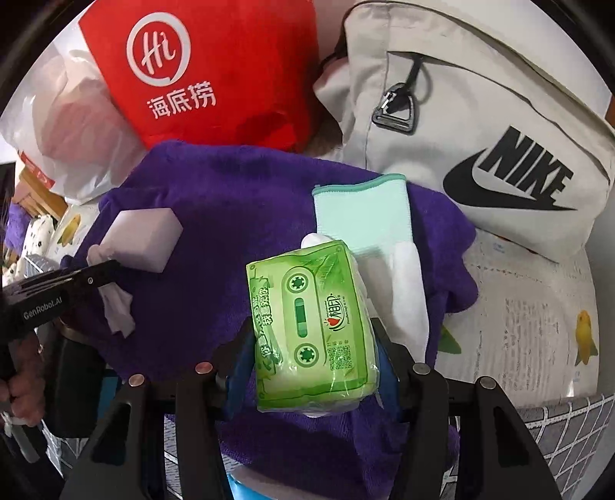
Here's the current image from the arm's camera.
Q: Looking at this photo, what's the depth of the purple towel at pixel (215, 200)? (Unit: mm) Digits only.
A: 206
Q: So how far away from us is the mint-cuffed white glove at pixel (361, 219) in this picture? (Unit: mm) Digits only.
A: 150
Q: What's the distance from my viewpoint to the green cassette-print tissue pack at pixel (311, 327)? (Unit: mm) Digits only.
A: 95
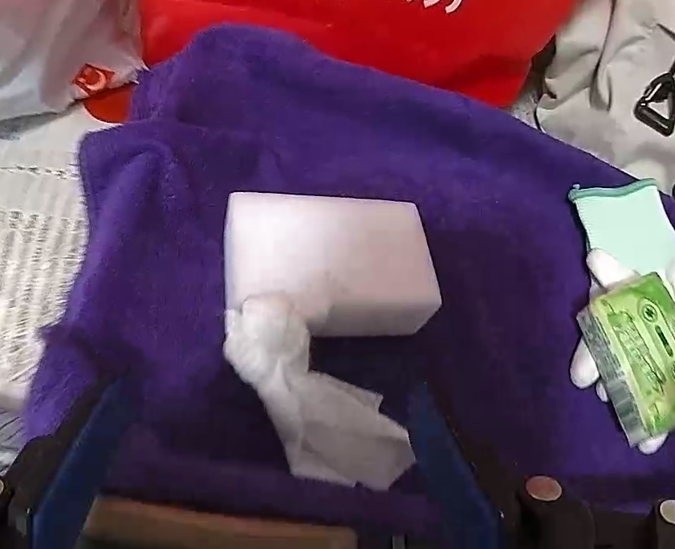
Q: Looking at this photo, what's the depth of the crumpled white tissue at pixel (314, 403)? (Unit: mm) Digits only.
A: 161
Q: So how far away from us is the green tissue pack at pixel (647, 354) in this picture? (Unit: mm) Digits only.
A: 205
Q: What's the distance from my viewpoint to the purple towel at pixel (354, 170)? (Unit: mm) Digits only.
A: 245
